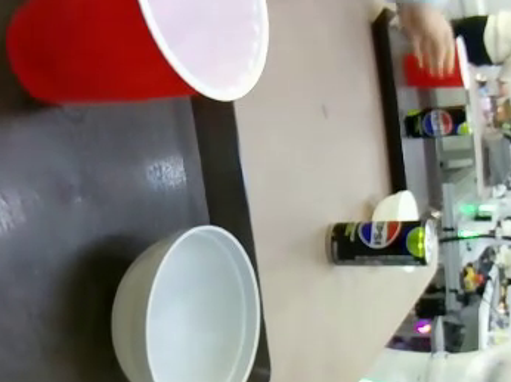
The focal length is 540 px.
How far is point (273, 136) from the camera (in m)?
0.50
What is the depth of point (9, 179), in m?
0.25
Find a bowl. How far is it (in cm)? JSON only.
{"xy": [188, 311], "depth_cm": 35.3}
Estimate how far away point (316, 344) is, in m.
0.58
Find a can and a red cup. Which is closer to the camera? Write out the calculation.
Can: pixel (355, 242), depth: about 58.7 cm
Red cup: pixel (118, 46), depth: about 19.5 cm
Compare the depths: 19.5 < 58.7
Answer: red cup
